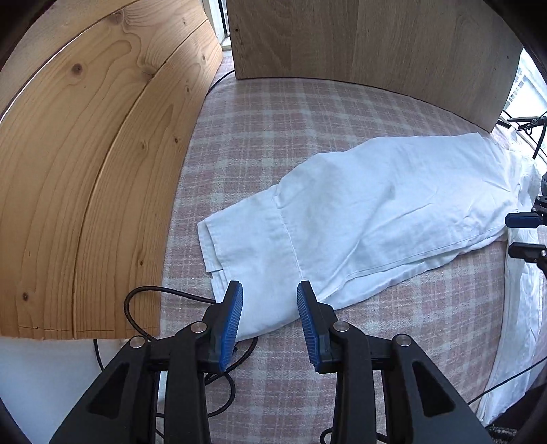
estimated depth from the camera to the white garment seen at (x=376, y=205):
150 mm
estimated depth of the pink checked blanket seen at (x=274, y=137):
192 mm
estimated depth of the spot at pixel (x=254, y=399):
118 mm
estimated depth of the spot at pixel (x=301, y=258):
143 mm
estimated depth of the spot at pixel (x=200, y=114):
213 mm
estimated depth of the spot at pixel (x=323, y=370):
63 mm
